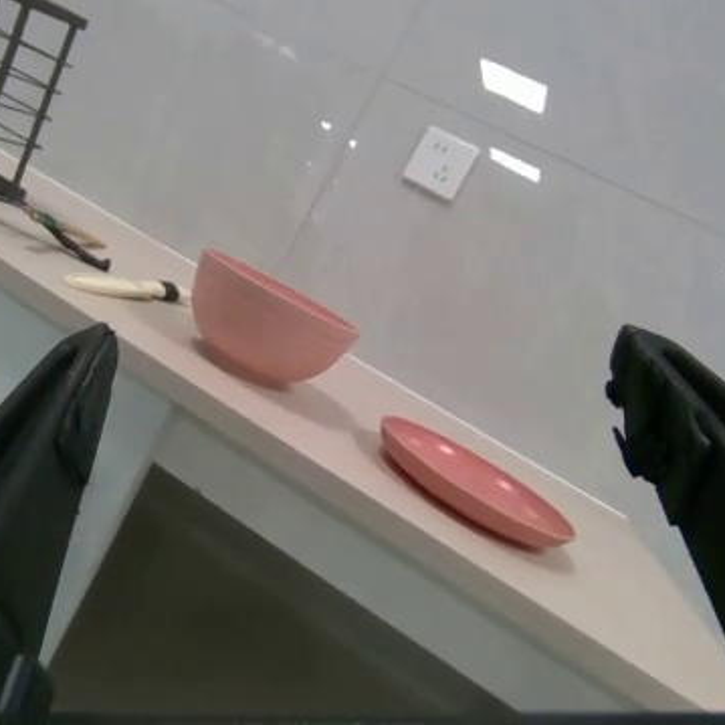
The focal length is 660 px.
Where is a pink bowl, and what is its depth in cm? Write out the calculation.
Pixel: (275, 338)
Endpoints: (193, 294), (332, 364)
Apparent size = √((332 − 193)² + (364 − 294)²) = 156 px
True size ≈ 12.1 cm
Depth = focal length × true size ÷ apparent size = 660 × 12.1 ÷ 156 = 51.2 cm
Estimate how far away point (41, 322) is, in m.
0.468
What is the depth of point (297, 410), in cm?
48.9
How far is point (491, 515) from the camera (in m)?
0.428
